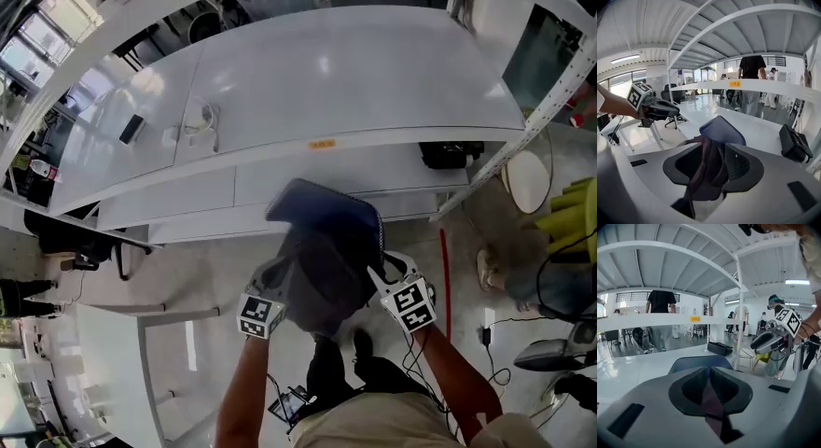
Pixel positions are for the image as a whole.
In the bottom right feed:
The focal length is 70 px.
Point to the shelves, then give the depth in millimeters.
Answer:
(661, 318), 226 millimeters

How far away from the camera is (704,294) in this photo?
3.062ft

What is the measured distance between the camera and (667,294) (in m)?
0.865

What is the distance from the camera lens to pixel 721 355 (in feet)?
1.176

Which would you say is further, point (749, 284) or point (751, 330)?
point (751, 330)

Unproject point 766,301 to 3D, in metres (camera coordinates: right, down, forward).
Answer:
(3.444, -2.067, 2.984)

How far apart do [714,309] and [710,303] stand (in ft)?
0.443

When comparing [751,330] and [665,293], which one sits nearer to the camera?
[665,293]

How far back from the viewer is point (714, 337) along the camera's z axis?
44.71 inches

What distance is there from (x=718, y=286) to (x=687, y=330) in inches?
125.81

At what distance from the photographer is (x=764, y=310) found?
124.23 inches

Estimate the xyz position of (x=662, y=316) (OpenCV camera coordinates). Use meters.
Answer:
(-0.187, -0.078, 0.227)

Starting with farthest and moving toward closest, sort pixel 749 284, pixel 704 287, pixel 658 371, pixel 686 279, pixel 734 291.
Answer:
pixel 734 291 > pixel 749 284 > pixel 704 287 > pixel 686 279 > pixel 658 371

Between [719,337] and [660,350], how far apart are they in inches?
42.37

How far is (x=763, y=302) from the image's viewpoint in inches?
121.08

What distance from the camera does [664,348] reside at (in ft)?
4.871

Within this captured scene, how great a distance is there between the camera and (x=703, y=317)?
0.353m

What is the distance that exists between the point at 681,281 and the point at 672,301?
19.03 inches
